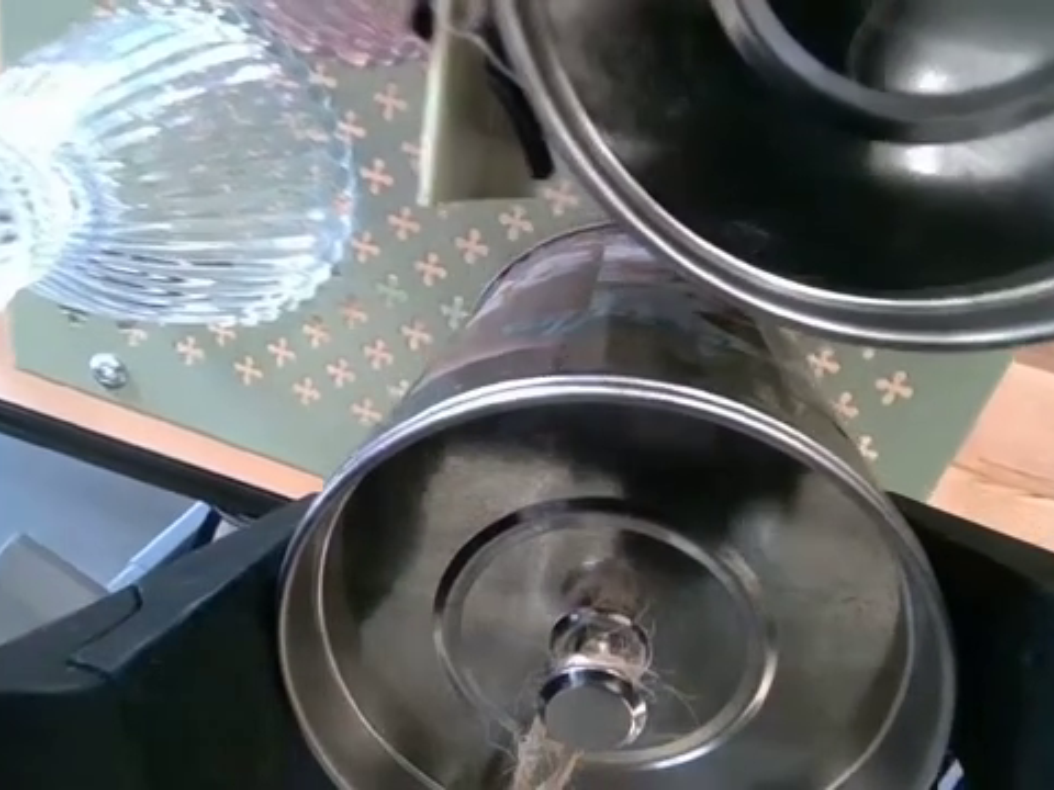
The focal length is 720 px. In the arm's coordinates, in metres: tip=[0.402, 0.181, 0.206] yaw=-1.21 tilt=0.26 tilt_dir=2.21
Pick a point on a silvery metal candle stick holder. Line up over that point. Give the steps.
Silvery metal candle stick holder: pixel (613, 582)
Going straight down, the gripper lands at: (617, 516)
Gap right in the image ~ 0.004 m
Gap up in the image ~ 0.009 m (as if seen from straight overhead; perspective puts the point's pixel below the landing spot)
Image right, in the arm's axes = (cos(yaw), sin(yaw)) = (cos(-1.21), sin(-1.21)) = (0.353, -0.936)
Image up, in the arm's axes = (-sin(yaw), cos(yaw)) = (0.936, 0.353)
Move = gap right * image right + gap up * image up = 0.004 * (0.353, -0.936) + 0.009 * (0.936, 0.353) = (0.010, -0.001) m
Target = tip + move = (0.402, 0.181) + (0.010, -0.001) = (0.412, 0.180) m
Distance to move = sqrt(0.010**2 + (-0.001)**2) = 0.010 m
Lined up before the move (within 0.02 m)? 0.010 < 0.02, so yes
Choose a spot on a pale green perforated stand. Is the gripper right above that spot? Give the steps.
Pale green perforated stand: pixel (337, 341)
Going straight down, the gripper lands at: (617, 516)
Gap right in the image ~ -0.077 m
Gap up in the image ~ 0.001 m
Image right, in the arm's axes = (cos(yaw), sin(yaw)) = (cos(-1.21), sin(-1.21)) = (0.353, -0.936)
Image up, in the arm's axes = (-sin(yaw), cos(yaw)) = (0.936, 0.353)
Move = gap right * image right + gap up * image up = -0.077 * (0.353, -0.936) + 0.001 * (0.936, 0.353) = (-0.026, 0.072) m
Target = tip + move = (0.402, 0.181) + (-0.026, 0.072) = (0.376, 0.253) m
Distance to move = sqrt((-0.026)**2 + 0.072**2) = 0.077 m
Lined up (within 0.02 m)? 0.077 >= 0.02, so no
